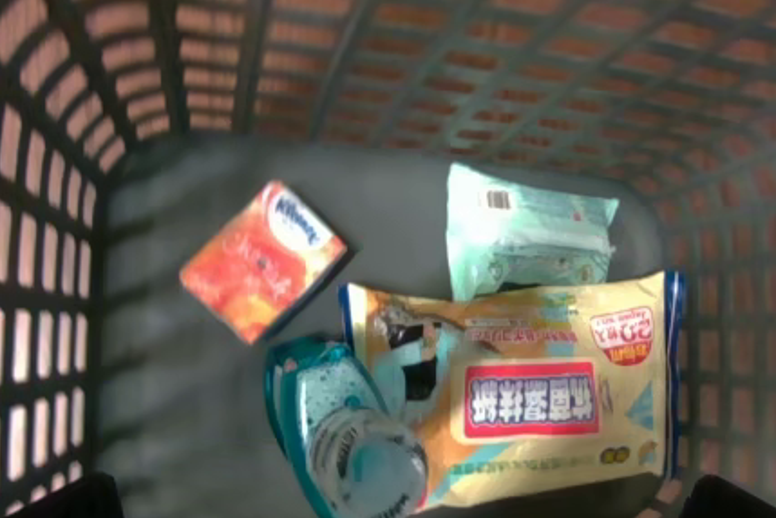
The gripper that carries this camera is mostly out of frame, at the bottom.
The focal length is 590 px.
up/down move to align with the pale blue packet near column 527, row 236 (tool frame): down: 4.7 cm
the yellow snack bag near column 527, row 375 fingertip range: 25.2 cm
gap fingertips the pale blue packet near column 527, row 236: 27.6 cm
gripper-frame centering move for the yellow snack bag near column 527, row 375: right: 7.4 cm and down: 11.3 cm
